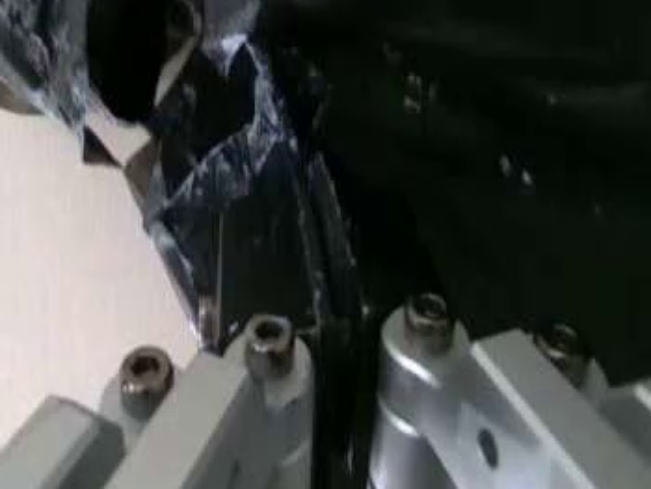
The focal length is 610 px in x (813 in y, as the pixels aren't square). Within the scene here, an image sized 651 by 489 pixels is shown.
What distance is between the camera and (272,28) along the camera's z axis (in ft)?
0.372

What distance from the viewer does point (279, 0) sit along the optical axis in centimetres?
11.2

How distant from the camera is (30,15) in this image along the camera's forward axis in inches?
4.60

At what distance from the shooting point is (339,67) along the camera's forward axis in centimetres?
12.0

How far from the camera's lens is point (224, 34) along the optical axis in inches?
4.53
